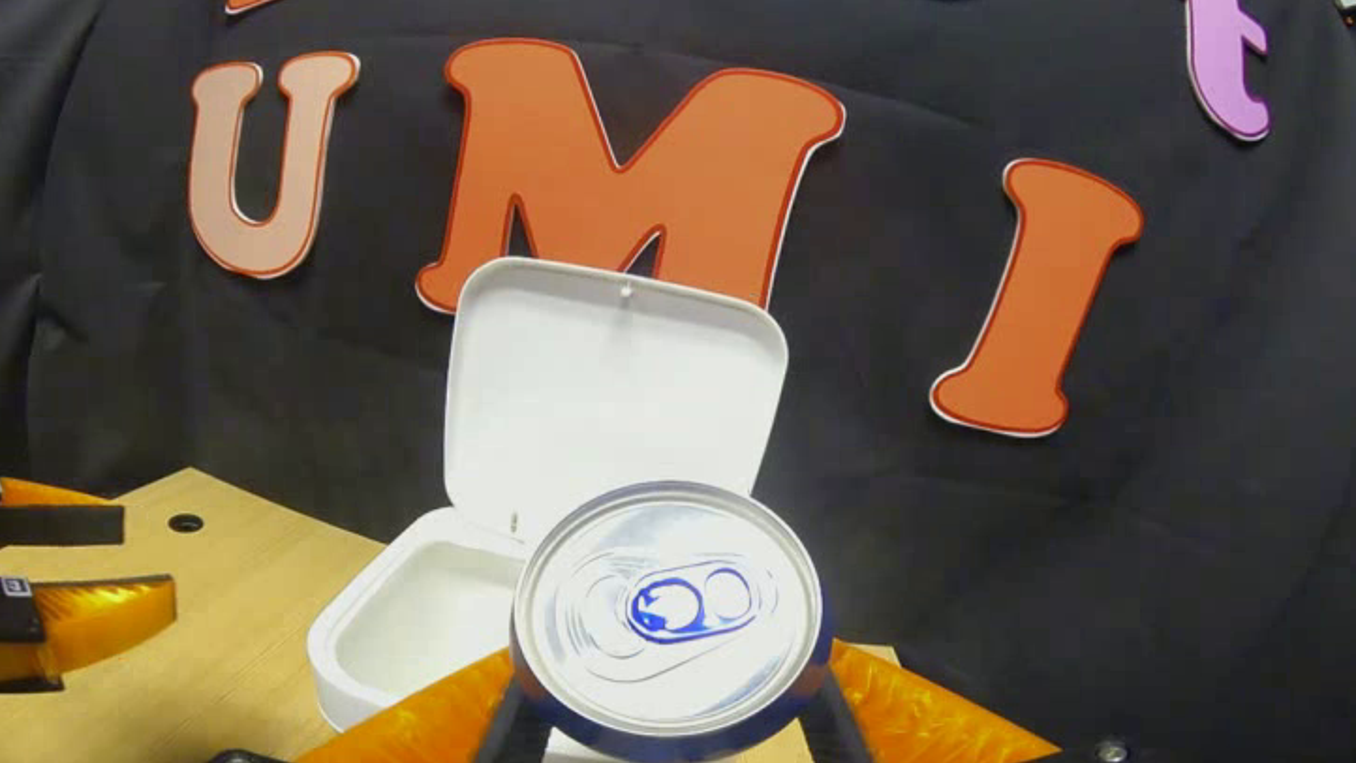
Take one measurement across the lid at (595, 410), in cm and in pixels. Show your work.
True size ≈ 19.0 cm
Endpoints: (448, 386), (766, 439)
Apparent size = sqrt((766 - 448)^2 + (439 - 386)^2) = 322 px
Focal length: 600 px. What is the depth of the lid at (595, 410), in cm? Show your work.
Distance from the camera = focal length * true size / apparent size = 600 * 19.0 / 322 = 35.4 cm
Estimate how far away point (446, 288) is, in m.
0.48
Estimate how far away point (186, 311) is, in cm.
55.9
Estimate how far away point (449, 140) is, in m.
0.44
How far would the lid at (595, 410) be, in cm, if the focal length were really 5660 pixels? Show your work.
Distance from the camera = focal length * true size / apparent size = 5660 * 19.0 / 322 = 334.0 cm
